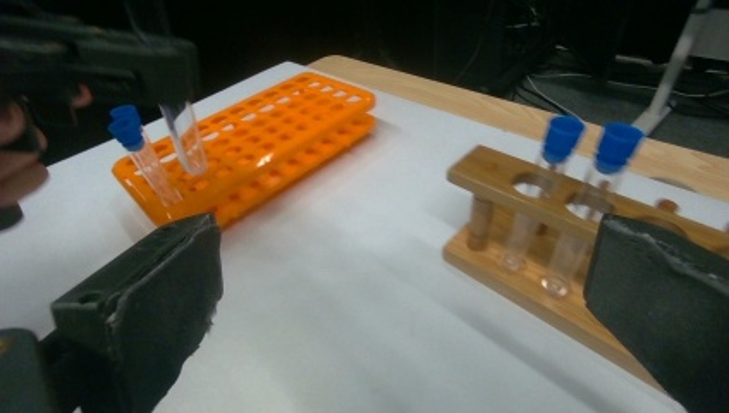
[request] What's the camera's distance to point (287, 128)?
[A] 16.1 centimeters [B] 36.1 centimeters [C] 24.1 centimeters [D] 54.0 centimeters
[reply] B
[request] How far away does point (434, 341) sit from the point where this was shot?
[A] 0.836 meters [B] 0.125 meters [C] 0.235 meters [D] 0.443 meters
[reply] C
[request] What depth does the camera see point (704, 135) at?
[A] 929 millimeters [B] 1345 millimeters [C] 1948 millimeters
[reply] B
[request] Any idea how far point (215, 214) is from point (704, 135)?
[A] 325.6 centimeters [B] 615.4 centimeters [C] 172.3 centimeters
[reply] C
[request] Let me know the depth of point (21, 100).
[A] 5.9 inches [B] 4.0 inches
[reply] A
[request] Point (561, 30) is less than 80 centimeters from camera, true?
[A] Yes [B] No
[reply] B
